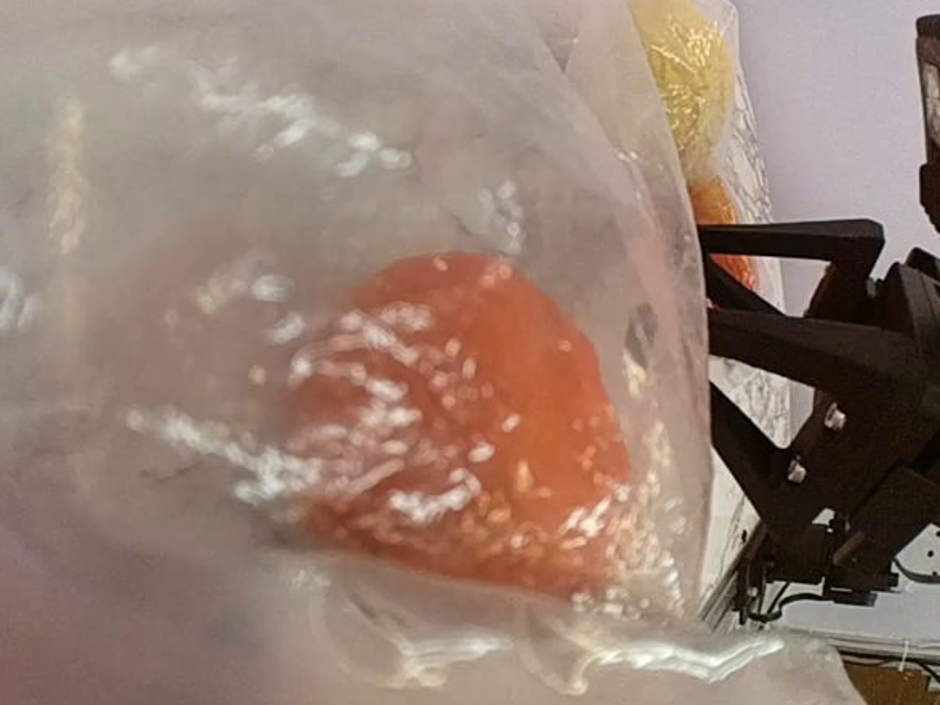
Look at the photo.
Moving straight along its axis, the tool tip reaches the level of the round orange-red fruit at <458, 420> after 3.9 centimeters.
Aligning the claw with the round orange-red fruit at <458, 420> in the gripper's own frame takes 0.3 centimeters right and 2.4 centimeters up.
